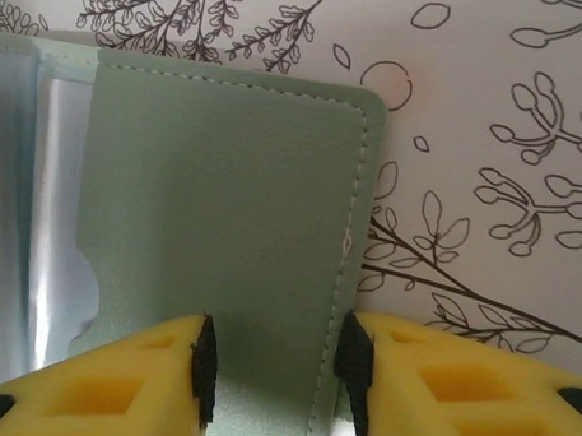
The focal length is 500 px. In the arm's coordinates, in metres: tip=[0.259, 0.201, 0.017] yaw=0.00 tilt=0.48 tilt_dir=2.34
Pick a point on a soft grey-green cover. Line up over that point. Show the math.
Soft grey-green cover: pixel (224, 196)
Spot straight below the gripper: (287, 330)
Offset right in the image: about -0.012 m
Offset up in the image: about 0.025 m
Image right, in the arm's axes = (cos(yaw), sin(yaw)) = (cos(0.00), sin(0.00)) = (1.000, 0.000)
Image up, in the arm's axes = (-sin(yaw), cos(yaw)) = (0.000, 1.000)
Move = offset right * image right + offset up * image up = -0.012 * (1.000, 0.000) + 0.025 * (0.000, 1.000) = (-0.012, 0.025) m
Target = tip + move = (0.259, 0.201) + (-0.012, 0.025) = (0.247, 0.226) m
Length of the move = sqrt((-0.012)^2 + 0.025^2) = 0.028 m
Lined up before the move (within 0.02 m)? 0.028 >= 0.02, so no
